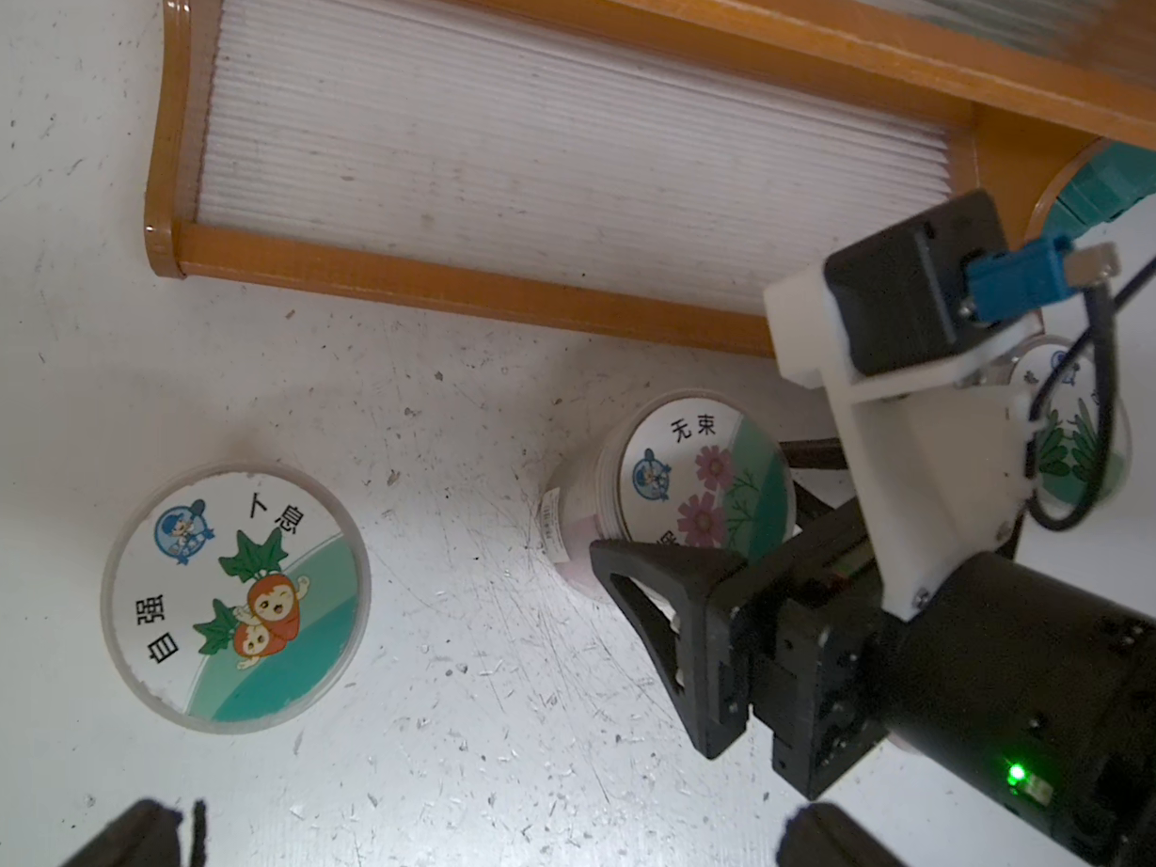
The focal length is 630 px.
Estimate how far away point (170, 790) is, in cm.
26.6
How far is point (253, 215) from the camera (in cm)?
31.4
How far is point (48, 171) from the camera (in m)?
0.295
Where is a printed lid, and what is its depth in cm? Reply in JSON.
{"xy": [236, 587], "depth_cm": 20.6}
